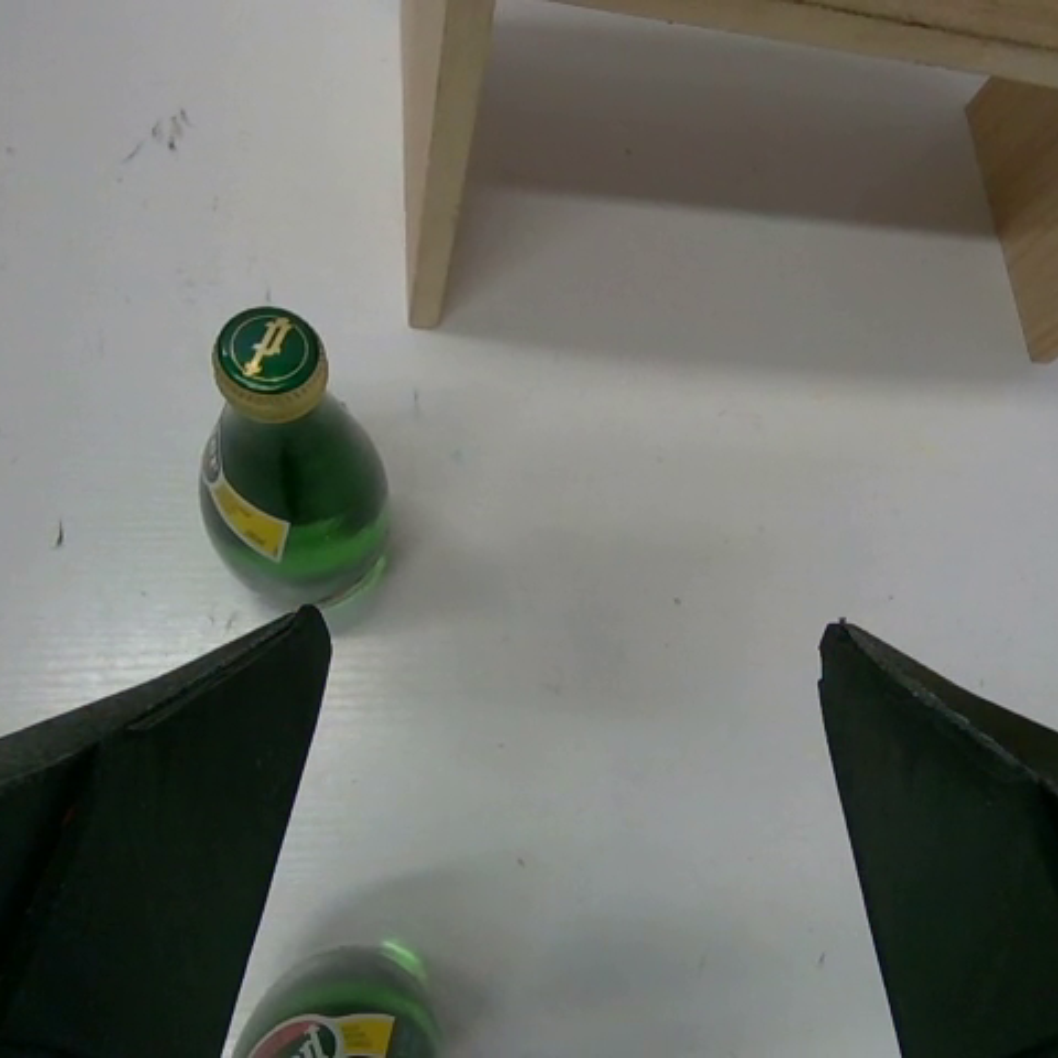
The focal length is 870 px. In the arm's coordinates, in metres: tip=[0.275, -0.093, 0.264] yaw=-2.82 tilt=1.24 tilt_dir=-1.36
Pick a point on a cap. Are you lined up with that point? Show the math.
Cap: pixel (267, 353)
Where the gripper would land if lowered vertically: (428, 761)
Offset right in the picture: about -0.065 m
Offset up in the picture: about 0.083 m
Picture right, in the arm's axes = (cos(yaw), sin(yaw)) = (cos(-2.82), sin(-2.82)) = (-0.949, -0.316)
Picture up, in the arm's axes = (-sin(yaw), cos(yaw)) = (0.316, -0.949)
Move = offset right * picture right + offset up * picture up = -0.065 * (-0.949, -0.316) + 0.083 * (0.316, -0.949) = (0.088, -0.058) m
Target = tip + move = (0.275, -0.093) + (0.088, -0.058) = (0.363, -0.151) m
Length of the move = sqrt(0.088^2 + (-0.058)^2) = 0.105 m
Lined up (within 0.02 m)? 0.105 >= 0.02, so no
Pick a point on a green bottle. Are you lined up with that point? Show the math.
Green bottle: pixel (292, 490)
Where the gripper would land if lowered vertically: (428, 761)
Offset right in the picture: about -0.060 m
Offset up in the picture: about 0.070 m
Picture right, in the arm's axes = (cos(yaw), sin(yaw)) = (cos(-2.82), sin(-2.82)) = (-0.949, -0.316)
Picture up, in the arm's axes = (-sin(yaw), cos(yaw)) = (0.316, -0.949)
Move = offset right * picture right + offset up * picture up = -0.060 * (-0.949, -0.316) + 0.070 * (0.316, -0.949) = (0.079, -0.047) m
Target = tip + move = (0.275, -0.093) + (0.079, -0.047) = (0.354, -0.140) m
Length of the move = sqrt(0.079^2 + (-0.047)^2) = 0.092 m
Lined up (within 0.02 m)? 0.092 >= 0.02, so no
